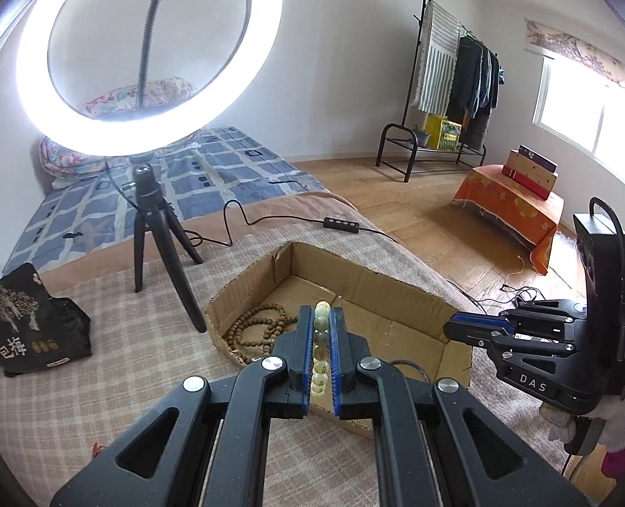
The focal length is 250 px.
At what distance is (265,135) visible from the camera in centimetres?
154.6

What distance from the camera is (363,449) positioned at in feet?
0.623

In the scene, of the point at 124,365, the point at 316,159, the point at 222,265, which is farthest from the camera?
the point at 316,159

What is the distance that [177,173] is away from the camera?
2.348 ft

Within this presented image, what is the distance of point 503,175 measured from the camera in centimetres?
132.9

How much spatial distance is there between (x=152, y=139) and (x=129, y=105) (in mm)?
44

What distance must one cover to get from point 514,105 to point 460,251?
7.301ft

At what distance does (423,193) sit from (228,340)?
1.660m

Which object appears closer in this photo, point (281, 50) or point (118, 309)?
point (118, 309)

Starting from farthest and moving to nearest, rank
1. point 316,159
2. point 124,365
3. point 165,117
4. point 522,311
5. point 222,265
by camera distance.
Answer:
point 316,159 > point 222,265 > point 124,365 > point 165,117 > point 522,311

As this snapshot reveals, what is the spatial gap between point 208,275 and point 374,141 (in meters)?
2.090

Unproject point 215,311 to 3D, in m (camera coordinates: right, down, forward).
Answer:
(-0.105, 0.063, 0.254)

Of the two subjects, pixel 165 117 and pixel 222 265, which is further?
pixel 222 265

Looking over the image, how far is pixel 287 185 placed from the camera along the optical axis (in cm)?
67.1

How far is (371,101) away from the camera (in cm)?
176.7

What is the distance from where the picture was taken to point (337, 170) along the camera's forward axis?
5.652 feet

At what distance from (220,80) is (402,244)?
102.5cm

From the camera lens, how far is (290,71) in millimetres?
1327

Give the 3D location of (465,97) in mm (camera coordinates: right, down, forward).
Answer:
(1263, -1296, 1519)

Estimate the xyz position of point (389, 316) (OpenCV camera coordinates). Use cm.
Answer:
(10.2, 8.4, 31.8)

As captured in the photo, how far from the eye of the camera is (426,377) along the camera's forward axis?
24.7 cm

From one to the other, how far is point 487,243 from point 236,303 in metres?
1.403

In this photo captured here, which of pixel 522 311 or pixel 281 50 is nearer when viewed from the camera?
pixel 522 311
